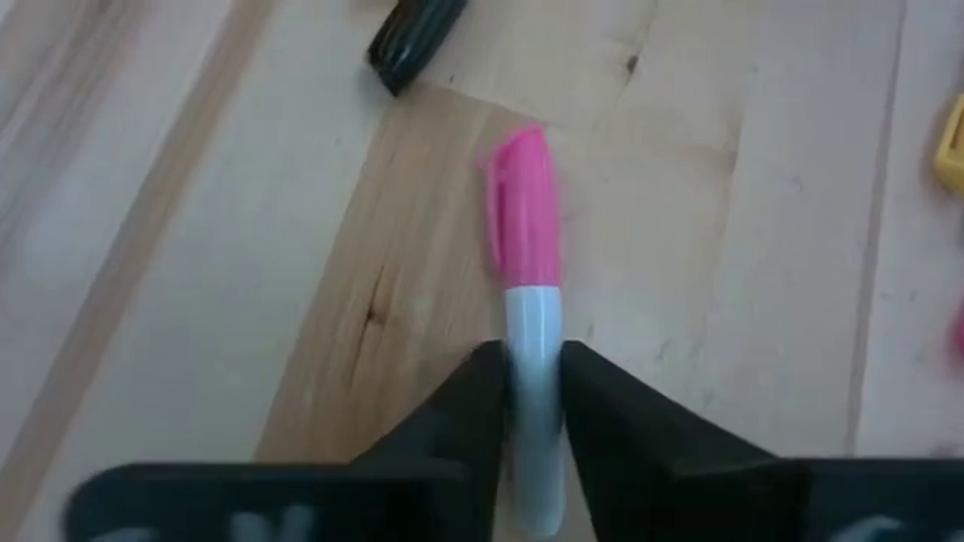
the pink-capped marker relative offset (hand frame): Left by 0.00 m, then up by 0.04 m, then forward by 0.00 m
